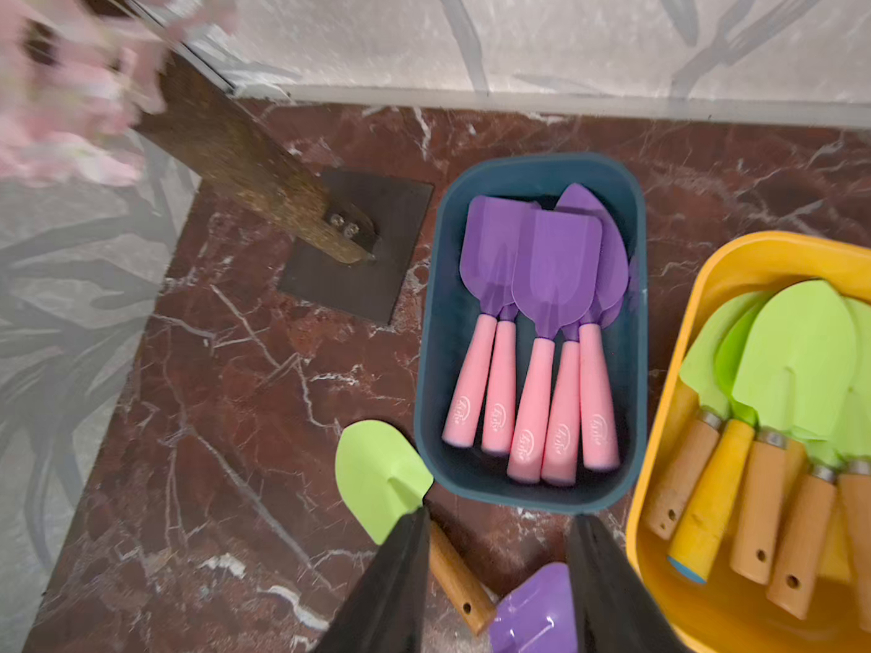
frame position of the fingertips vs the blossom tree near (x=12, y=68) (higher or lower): Lower.
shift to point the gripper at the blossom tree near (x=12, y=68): 17.1 cm left, 8.8 cm up.
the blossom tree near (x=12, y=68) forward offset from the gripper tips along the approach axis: 10.0 cm.
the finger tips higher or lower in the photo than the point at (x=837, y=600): Higher.
